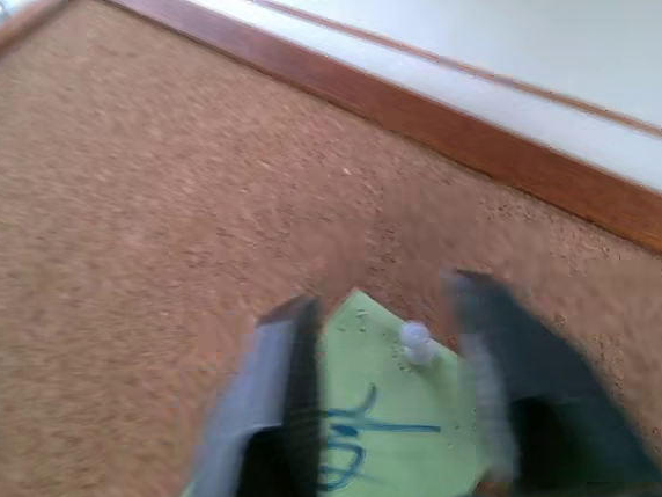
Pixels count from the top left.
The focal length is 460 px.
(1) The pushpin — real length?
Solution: That's around 0.012 m.
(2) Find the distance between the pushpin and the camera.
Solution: It's 0.119 m away.
